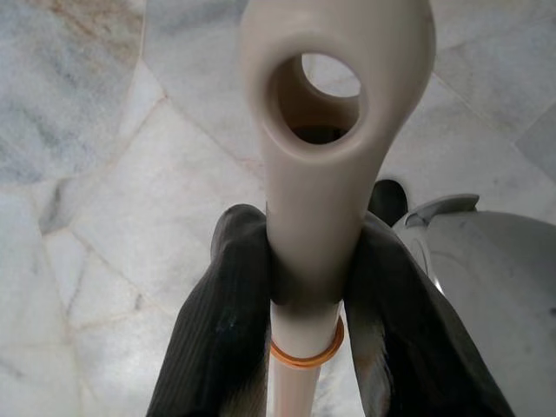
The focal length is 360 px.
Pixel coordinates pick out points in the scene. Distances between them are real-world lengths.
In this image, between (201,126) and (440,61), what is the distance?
432 mm

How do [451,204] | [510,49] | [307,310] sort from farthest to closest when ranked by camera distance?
1. [510,49]
2. [451,204]
3. [307,310]

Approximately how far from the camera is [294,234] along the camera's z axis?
0.235ft

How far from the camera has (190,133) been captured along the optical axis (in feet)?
2.118

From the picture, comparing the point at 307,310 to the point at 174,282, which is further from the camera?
the point at 174,282

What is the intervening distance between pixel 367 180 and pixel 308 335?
0.056m

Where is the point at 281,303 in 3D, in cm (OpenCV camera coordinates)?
(0.0, 2.4, 8.8)

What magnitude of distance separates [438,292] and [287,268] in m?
0.031

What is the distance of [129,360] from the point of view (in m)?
0.680

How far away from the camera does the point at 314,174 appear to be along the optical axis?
61 mm

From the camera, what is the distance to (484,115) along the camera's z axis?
601mm

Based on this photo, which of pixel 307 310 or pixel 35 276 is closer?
pixel 307 310

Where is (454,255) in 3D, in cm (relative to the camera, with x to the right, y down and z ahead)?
(10.3, 2.8, 20.8)

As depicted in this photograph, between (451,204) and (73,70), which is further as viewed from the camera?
(73,70)

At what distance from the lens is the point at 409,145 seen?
606mm

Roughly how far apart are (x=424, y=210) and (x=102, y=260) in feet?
1.958

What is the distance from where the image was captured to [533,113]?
0.596m

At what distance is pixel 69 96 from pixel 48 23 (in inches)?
5.55

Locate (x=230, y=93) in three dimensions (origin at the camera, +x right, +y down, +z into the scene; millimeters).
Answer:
(-89, -205, 634)

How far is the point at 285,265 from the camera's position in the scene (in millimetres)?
79

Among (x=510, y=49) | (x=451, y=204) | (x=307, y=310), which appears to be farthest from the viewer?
(x=510, y=49)

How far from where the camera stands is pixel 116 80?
65.5 cm

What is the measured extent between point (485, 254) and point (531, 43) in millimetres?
597
